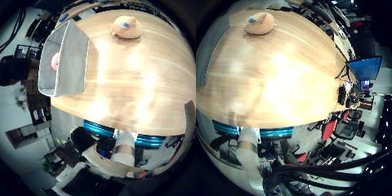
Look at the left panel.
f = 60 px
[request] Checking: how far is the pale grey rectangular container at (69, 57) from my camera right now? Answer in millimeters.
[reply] About 179 mm.
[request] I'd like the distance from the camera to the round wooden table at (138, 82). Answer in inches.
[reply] About 8.4 in.
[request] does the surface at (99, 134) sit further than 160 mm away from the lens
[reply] Yes.
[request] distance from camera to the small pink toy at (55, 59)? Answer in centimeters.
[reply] About 24.5 cm.
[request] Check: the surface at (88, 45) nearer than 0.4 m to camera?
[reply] Yes.
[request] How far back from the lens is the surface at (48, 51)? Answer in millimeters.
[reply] About 237 mm.
